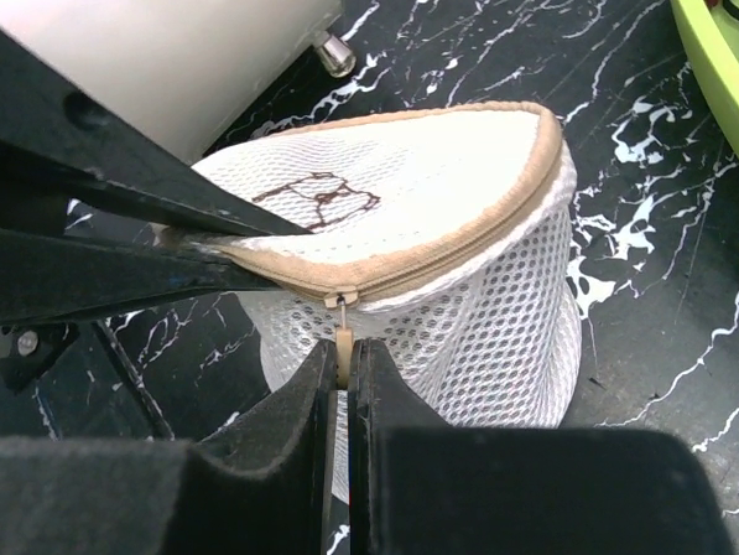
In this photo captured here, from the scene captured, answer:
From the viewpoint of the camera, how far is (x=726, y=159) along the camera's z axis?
27.7cm

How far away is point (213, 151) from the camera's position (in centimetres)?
41.7

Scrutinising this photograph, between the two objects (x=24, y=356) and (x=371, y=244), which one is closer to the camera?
(x=371, y=244)

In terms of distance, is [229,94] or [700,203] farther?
[229,94]

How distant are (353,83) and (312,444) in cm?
34.8

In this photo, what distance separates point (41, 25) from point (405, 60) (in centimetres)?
22.5

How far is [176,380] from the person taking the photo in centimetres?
35.9

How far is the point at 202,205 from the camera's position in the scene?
139mm

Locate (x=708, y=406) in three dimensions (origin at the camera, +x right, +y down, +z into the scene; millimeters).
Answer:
(157, 60, 243)

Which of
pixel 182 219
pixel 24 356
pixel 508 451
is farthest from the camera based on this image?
pixel 24 356

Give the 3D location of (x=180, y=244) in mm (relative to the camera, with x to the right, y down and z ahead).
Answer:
(-53, -9, 151)

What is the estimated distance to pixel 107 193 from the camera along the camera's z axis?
0.416 feet

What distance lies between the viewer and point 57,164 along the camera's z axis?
11.3 centimetres

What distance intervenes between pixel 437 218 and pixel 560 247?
48mm

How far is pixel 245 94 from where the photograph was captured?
34.6cm

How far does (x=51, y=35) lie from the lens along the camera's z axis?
0.236m

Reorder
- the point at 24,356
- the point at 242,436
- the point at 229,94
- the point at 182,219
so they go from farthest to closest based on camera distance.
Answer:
the point at 24,356
the point at 229,94
the point at 182,219
the point at 242,436

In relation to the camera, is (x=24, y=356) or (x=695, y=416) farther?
(x=24, y=356)

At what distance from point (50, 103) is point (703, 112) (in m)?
0.310

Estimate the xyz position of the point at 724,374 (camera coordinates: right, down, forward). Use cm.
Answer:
(16.6, 4.5, 24.5)

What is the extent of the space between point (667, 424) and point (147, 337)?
32.7 cm

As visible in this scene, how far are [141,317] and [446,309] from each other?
30.0cm

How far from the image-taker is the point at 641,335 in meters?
0.264
